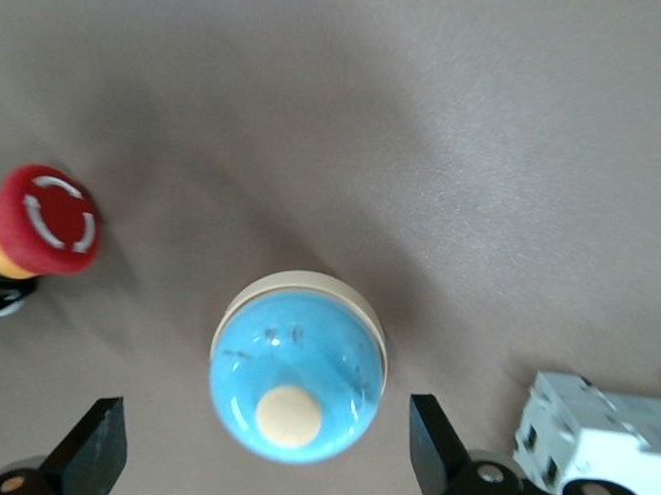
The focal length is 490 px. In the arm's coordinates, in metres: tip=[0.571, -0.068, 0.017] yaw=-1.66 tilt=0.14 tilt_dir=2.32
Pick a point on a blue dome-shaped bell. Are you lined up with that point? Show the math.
Blue dome-shaped bell: pixel (296, 363)
Where the gripper would land: (267, 404)
Offset right in the picture ~ 0.011 m
Offset up in the picture ~ 0.023 m
Picture right, in the arm's axes = (cos(yaw), sin(yaw)) = (cos(-1.66), sin(-1.66)) = (-0.089, -0.996)
Picture up, in the arm's axes = (-sin(yaw), cos(yaw)) = (0.996, -0.089)
Move = offset right * picture right + offset up * picture up = 0.011 * (-0.089, -0.996) + 0.023 * (0.996, -0.089) = (0.022, -0.013) m
Goal = tip + move = (0.571, -0.068) + (0.022, -0.013) = (0.593, -0.081) m
Length of the move = sqrt(0.022**2 + (-0.013)**2) = 0.026 m
Lined up (within 0.02 m)? 0.026 >= 0.02, so no
